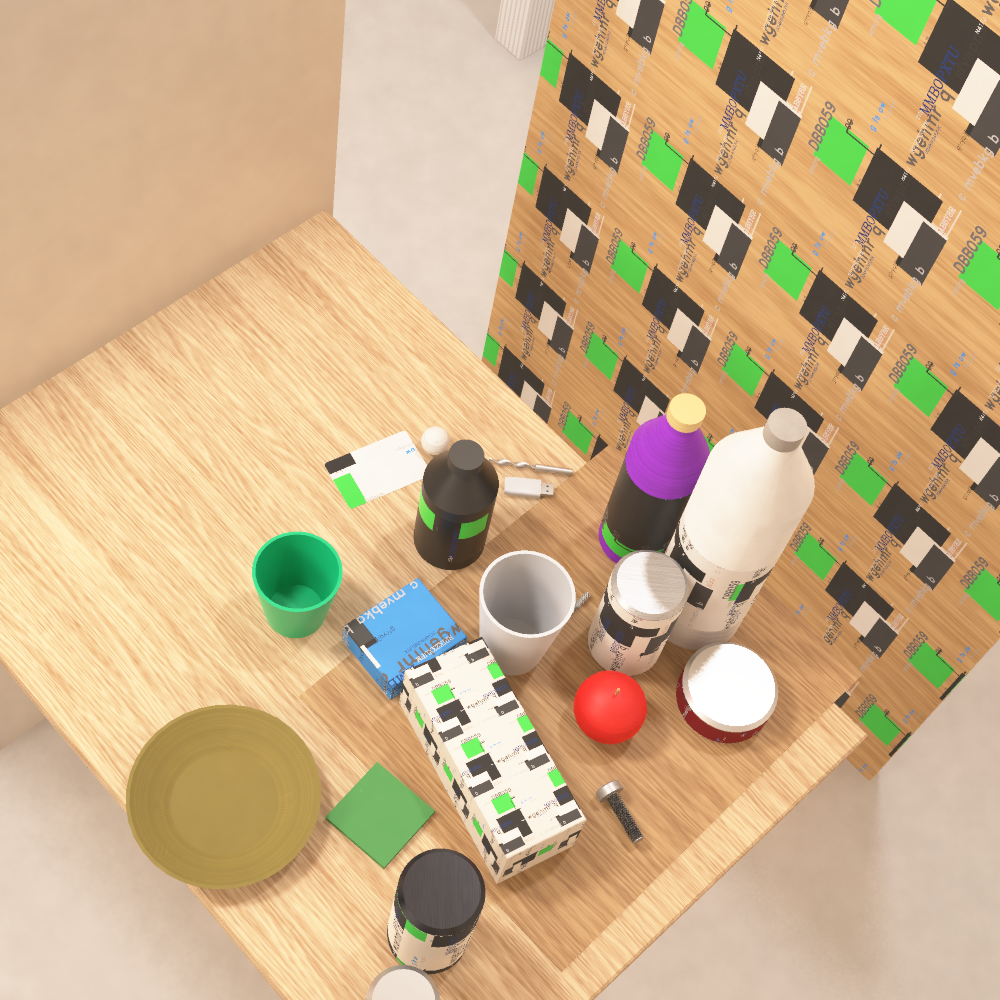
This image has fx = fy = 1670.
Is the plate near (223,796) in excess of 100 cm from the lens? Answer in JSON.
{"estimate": true}
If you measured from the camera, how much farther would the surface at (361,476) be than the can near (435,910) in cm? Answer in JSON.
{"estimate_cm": 31}
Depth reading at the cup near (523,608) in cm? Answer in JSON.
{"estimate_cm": 147}
